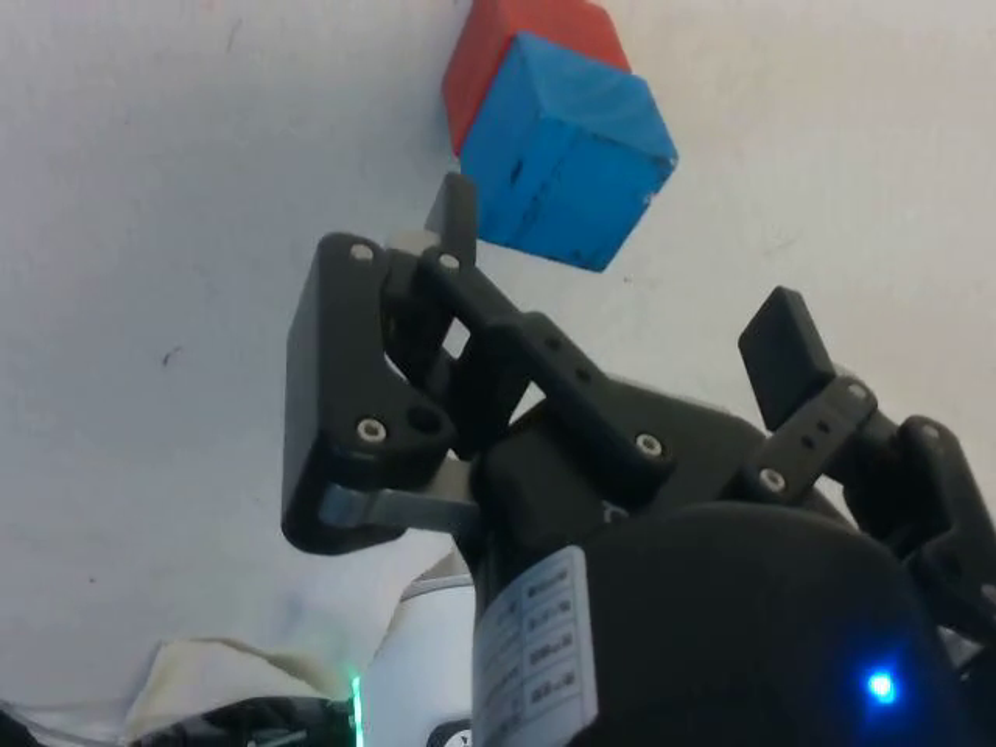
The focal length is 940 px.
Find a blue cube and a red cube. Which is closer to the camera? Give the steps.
Blue cube: at (567, 147), depth ~ 28.2 cm
Red cube: at (484, 50), depth ~ 32.4 cm
Depths: 28.2 < 32.4
Closer to the camera: blue cube
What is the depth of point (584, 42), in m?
0.324
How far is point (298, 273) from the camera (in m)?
0.431
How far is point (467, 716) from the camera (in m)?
0.573
